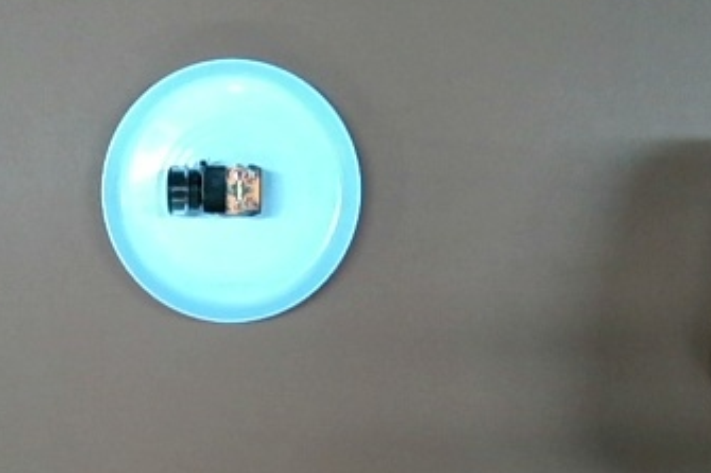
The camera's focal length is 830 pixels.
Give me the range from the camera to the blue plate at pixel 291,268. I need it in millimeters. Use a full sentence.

The blue plate at pixel 291,268 sits 605 mm from the camera.

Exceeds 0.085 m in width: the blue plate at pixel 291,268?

yes

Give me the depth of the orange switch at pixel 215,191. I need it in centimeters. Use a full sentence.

The orange switch at pixel 215,191 sits 57.7 cm from the camera.

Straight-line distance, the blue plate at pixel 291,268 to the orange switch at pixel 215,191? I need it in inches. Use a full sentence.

As the crow flies, the blue plate at pixel 291,268 to the orange switch at pixel 215,191 is 3.2 in.

